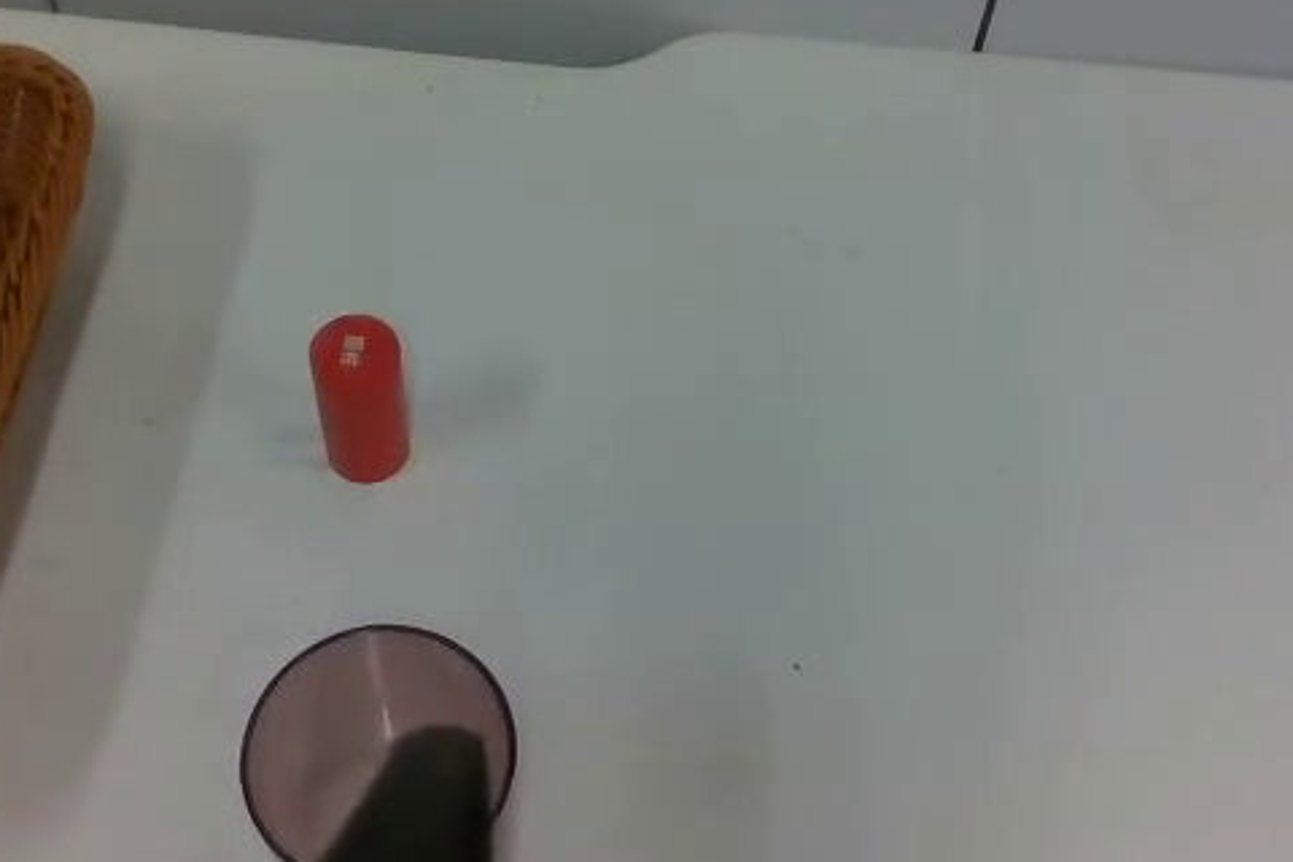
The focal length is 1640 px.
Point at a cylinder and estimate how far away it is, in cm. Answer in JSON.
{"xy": [354, 394], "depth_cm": 52.3}
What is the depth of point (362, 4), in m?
0.713
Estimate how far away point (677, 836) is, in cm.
49.9
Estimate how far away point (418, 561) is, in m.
0.552
